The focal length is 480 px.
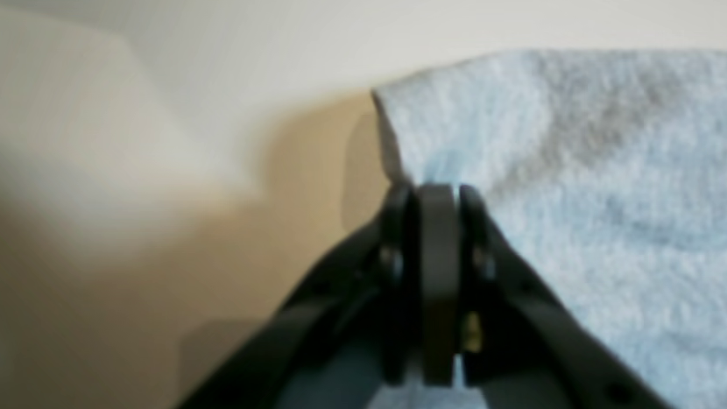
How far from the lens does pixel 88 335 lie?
0.202 meters

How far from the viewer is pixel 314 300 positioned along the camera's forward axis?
0.085 meters

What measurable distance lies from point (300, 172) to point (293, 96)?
3.0 cm

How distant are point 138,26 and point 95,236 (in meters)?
0.089

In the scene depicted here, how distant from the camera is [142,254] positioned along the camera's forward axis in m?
0.201

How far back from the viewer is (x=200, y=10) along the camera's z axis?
0.211m

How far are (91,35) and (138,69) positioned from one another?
2.9 cm

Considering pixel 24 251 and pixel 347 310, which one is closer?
pixel 347 310

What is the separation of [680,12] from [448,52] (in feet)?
0.260

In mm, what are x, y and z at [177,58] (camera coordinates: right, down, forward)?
(-74, -59, 211)

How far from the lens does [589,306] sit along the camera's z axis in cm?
12.6

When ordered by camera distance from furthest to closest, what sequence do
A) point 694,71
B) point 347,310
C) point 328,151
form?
point 328,151 > point 694,71 > point 347,310

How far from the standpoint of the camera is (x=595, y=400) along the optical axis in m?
0.055

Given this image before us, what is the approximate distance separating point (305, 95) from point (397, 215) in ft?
0.335

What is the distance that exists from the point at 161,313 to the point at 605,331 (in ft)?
0.533

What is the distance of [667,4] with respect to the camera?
0.502 ft

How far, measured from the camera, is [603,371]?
0.060 m

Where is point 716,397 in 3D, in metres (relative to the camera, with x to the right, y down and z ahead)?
(0.100, 0.054, 0.118)

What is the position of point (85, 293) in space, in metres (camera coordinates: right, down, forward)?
(-0.110, 0.037, 0.205)

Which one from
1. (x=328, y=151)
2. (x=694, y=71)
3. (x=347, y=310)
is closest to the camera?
(x=347, y=310)

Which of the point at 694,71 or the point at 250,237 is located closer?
the point at 694,71

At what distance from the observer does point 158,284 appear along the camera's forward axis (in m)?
0.197

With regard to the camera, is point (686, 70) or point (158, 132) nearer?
point (686, 70)
